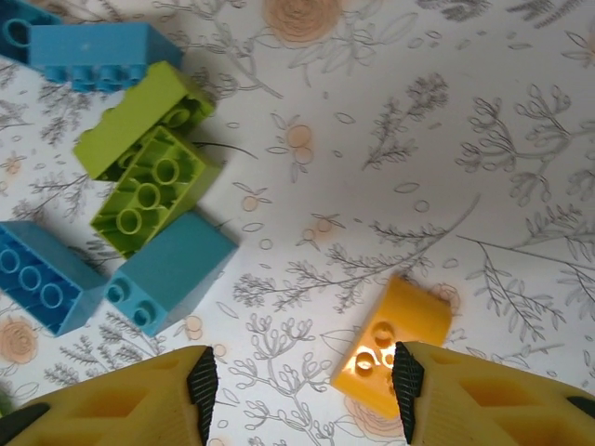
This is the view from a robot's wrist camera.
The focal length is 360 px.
(1) If the robot clears objects from left to right in the image, which does it pick first, the blue brick at pixel column 44, row 276 or the green brick at pixel column 170, row 174? Format: JSON
Solution: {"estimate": "the blue brick"}
(2) Which way could the blue brick at pixel column 44, row 276 slide in the image and risk hitting the green brick at pixel column 170, row 174, left or right? Format: JSON
Solution: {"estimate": "right"}
